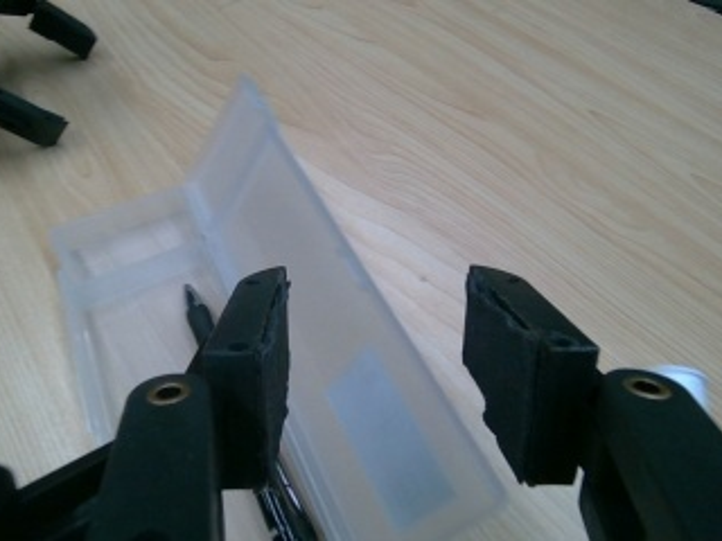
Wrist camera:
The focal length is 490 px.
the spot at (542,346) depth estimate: 7.3 centimeters
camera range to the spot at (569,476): 7.7 centimeters
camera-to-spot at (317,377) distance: 22.6 centimeters
